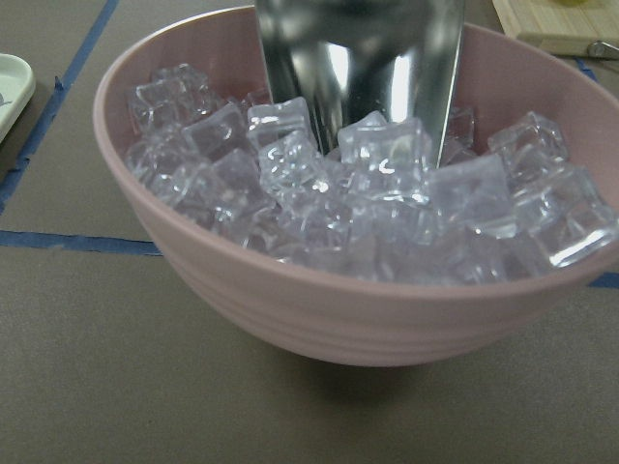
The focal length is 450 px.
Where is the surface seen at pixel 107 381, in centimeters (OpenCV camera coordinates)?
(-9.3, 6.8, 20.7)

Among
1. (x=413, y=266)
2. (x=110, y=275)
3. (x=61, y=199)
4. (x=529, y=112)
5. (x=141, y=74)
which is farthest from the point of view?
(x=61, y=199)

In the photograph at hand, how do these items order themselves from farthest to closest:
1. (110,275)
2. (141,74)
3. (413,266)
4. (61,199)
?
(61,199) > (110,275) > (141,74) > (413,266)

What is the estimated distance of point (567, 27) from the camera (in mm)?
369

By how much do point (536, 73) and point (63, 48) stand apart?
33.4 centimetres

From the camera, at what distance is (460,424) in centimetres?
20.3

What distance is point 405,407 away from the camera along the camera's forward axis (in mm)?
206

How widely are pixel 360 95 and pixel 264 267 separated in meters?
0.13

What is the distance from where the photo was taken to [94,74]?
33.0 cm

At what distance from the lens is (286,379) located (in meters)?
0.21

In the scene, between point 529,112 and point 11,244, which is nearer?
point 529,112

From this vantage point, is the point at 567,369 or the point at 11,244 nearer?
the point at 567,369

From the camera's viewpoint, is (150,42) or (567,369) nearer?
(150,42)

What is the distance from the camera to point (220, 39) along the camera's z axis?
21.2 cm

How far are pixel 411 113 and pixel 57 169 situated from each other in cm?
21.5

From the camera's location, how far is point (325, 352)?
0.461 ft

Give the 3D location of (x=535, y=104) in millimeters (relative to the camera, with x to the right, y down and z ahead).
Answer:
(104, -60, 208)

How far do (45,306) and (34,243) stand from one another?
0.04 metres

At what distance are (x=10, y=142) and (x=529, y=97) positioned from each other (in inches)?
12.03

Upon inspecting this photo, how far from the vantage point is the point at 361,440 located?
0.20m

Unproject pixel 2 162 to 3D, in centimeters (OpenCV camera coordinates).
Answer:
(-19.1, -4.5, 27.8)

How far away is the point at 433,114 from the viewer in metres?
0.21

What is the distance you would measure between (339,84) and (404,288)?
0.13 m
